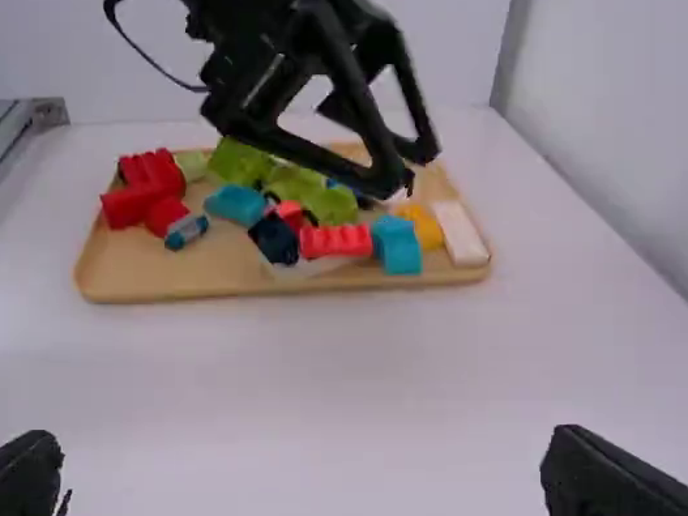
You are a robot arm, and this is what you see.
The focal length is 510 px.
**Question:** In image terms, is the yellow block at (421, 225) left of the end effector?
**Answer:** no

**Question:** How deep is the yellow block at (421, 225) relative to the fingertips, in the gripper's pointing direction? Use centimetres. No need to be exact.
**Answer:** 39

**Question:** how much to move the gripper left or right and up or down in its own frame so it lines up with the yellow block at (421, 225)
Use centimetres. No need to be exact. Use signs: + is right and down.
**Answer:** 11, 10

